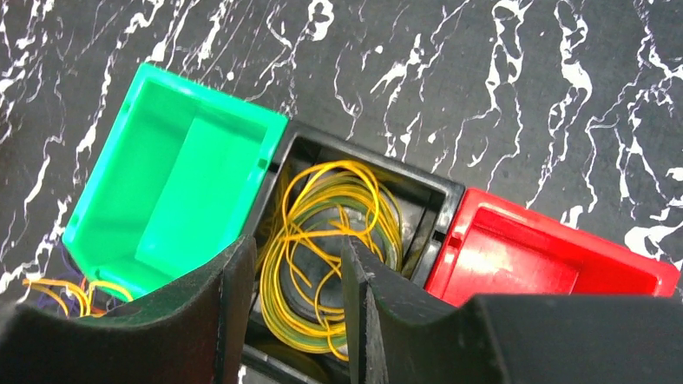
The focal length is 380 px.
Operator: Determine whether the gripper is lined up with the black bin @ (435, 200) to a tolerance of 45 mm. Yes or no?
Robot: No.
